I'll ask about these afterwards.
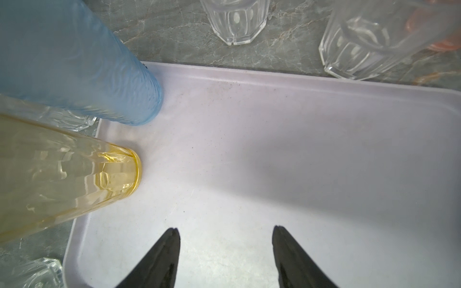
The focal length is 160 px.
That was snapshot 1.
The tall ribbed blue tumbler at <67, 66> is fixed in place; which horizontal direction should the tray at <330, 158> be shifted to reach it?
left
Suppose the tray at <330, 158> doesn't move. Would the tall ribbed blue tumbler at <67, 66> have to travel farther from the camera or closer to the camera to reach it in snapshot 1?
farther
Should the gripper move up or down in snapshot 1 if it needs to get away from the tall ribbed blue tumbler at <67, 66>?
down
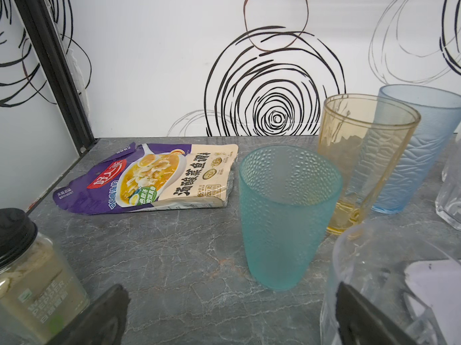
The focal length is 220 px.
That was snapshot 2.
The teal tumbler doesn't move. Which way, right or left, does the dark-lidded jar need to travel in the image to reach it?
right
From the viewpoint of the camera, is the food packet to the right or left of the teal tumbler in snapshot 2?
left
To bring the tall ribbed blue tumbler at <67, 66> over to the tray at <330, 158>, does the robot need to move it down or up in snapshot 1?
down
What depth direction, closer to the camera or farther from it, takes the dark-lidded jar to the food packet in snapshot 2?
farther
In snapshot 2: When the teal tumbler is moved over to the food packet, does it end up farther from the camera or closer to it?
farther
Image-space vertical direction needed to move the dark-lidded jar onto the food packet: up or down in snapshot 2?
up
